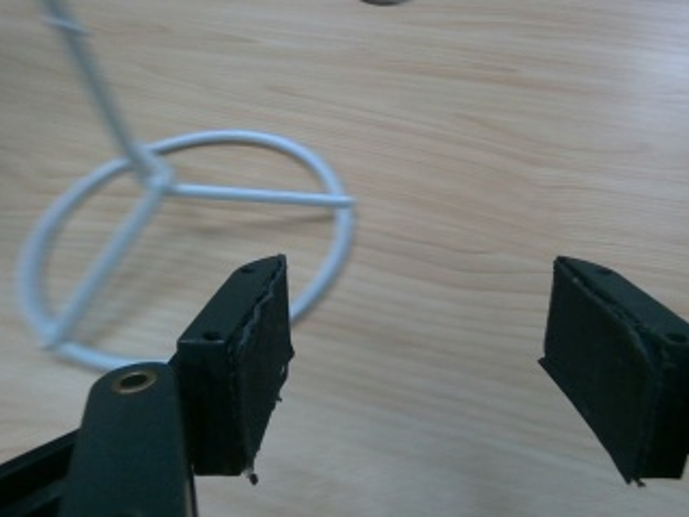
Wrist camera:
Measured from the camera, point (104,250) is 20.7 cm away.
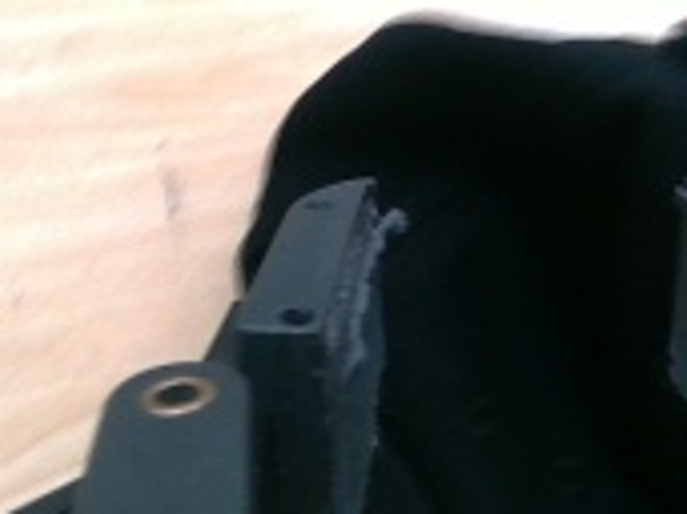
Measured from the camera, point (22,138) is 26.6 cm away.
